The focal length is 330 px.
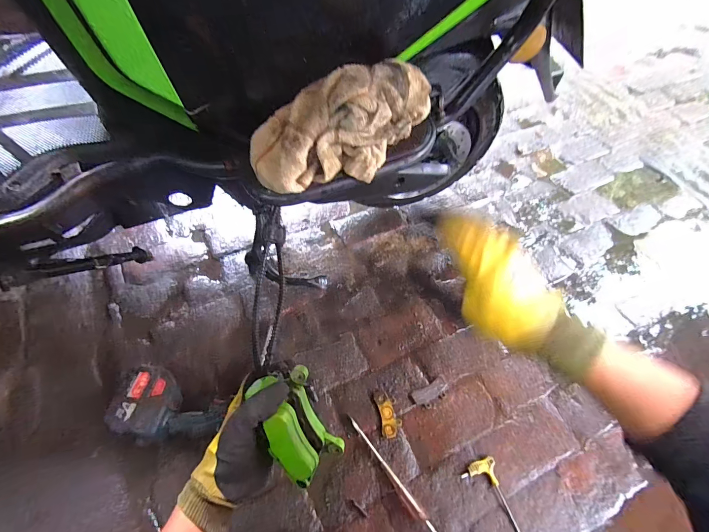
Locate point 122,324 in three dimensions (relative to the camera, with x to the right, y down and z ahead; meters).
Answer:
(-0.510, 0.127, 0.713)

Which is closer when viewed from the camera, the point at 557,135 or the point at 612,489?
the point at 612,489

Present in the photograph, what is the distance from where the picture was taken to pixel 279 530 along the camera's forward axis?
0.550 m

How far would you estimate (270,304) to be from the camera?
0.766 meters

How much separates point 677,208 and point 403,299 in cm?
92.6

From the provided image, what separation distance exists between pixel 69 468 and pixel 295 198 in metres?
0.649

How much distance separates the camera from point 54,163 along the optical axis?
1.405ft

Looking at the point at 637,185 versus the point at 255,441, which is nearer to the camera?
the point at 255,441

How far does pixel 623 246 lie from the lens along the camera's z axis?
953 mm

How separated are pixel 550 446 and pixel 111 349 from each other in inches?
35.55

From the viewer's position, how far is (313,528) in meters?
0.559

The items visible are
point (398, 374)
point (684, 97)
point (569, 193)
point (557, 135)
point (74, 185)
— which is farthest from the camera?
point (684, 97)

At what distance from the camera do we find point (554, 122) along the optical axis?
4.015 feet

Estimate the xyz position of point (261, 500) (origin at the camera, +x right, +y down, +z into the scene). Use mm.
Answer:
(-162, 401, 568)

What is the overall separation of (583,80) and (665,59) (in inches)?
20.44

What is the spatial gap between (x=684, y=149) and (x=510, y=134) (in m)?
0.621

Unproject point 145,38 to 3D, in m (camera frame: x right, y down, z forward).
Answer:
(-0.191, -0.208, 0.298)

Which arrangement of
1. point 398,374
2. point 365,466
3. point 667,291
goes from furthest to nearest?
point 667,291 > point 398,374 > point 365,466

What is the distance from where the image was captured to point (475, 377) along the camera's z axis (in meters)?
0.714

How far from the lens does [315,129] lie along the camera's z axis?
0.356 meters

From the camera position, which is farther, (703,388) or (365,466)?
(365,466)

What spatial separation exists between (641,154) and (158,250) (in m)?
1.533

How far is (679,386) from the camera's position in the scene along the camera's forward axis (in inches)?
10.51
